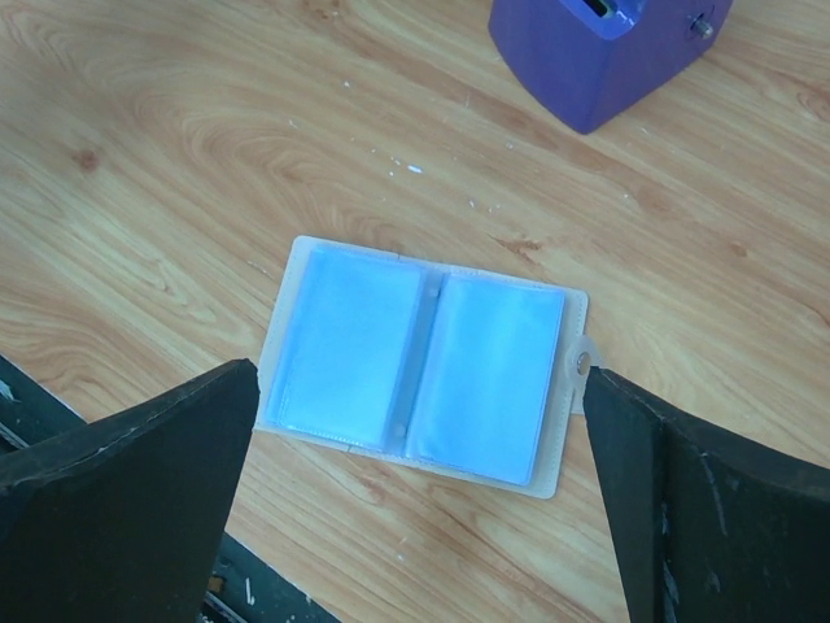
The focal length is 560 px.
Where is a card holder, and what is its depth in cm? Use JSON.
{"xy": [420, 377], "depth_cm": 27.4}
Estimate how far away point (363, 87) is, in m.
0.326
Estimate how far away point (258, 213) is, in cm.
31.2
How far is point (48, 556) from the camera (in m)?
0.071
